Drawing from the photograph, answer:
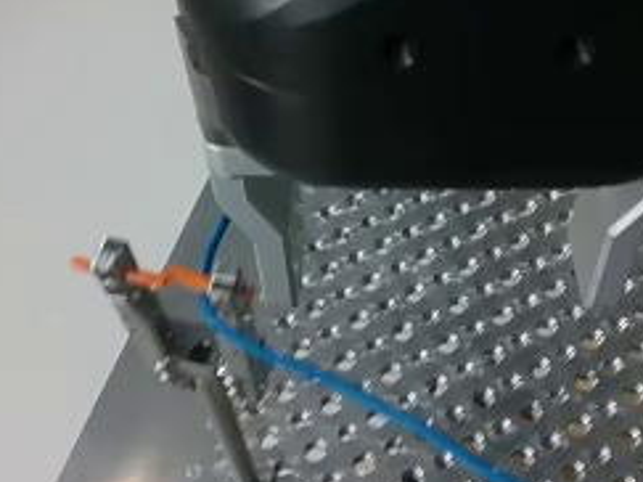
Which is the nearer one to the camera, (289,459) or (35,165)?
(289,459)

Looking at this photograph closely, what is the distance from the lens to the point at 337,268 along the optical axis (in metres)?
0.367

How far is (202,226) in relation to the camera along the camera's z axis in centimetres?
38.0

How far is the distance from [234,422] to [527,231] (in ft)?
0.599

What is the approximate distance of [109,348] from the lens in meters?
0.358

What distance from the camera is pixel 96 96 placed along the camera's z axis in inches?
17.77

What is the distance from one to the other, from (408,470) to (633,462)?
0.295 ft

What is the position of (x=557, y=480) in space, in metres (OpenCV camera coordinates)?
(0.092, 0.094, 0.310)

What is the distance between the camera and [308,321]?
0.351m

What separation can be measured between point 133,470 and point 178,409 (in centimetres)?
2.9

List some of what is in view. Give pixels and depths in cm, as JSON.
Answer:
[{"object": "post", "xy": [223, 427], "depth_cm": 25.0}]

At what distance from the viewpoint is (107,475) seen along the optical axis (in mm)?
320

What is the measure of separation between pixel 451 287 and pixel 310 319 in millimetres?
64

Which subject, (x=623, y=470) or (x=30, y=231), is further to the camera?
(x=30, y=231)

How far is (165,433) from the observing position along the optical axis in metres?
0.328

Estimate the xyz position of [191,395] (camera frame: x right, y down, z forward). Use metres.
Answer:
(-0.053, 0.064, 0.336)

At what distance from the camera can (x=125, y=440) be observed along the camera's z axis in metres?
0.327

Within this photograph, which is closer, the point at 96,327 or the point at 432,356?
the point at 432,356
